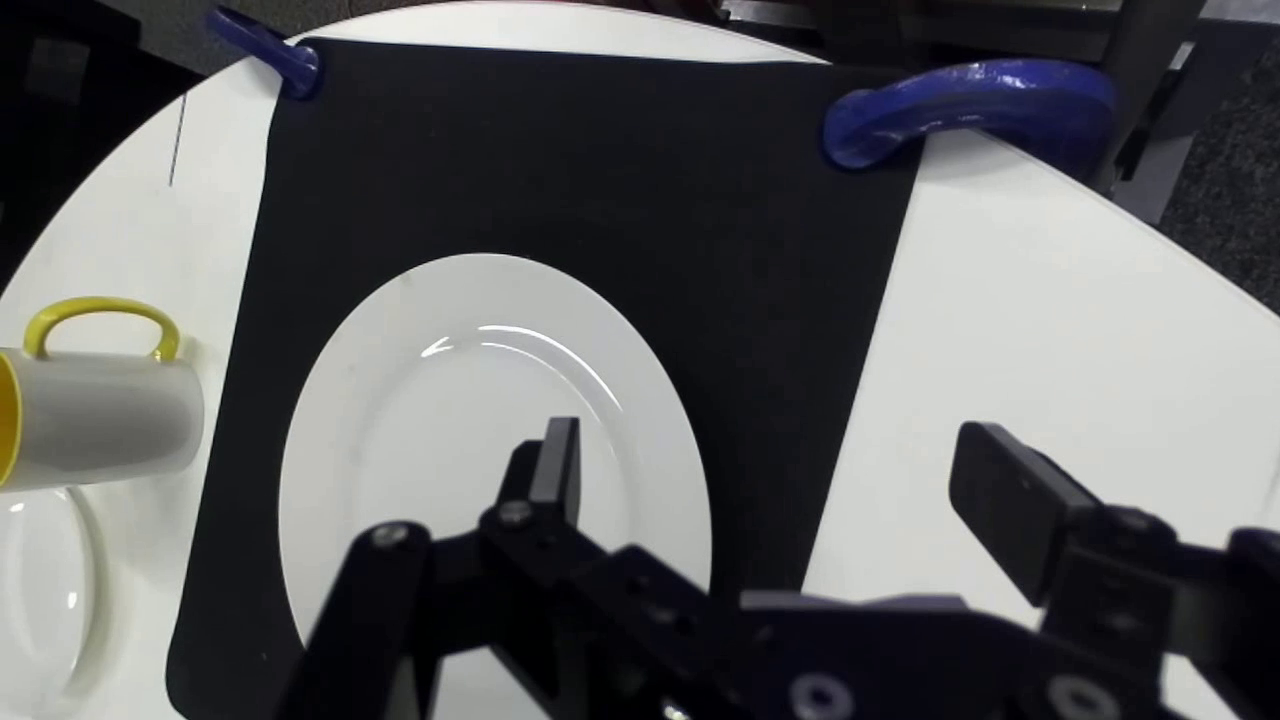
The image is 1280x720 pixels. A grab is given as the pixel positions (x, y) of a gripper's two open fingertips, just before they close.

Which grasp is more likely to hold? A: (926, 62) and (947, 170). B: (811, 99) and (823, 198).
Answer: A

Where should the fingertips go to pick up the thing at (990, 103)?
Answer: [[950, 58], [962, 167]]

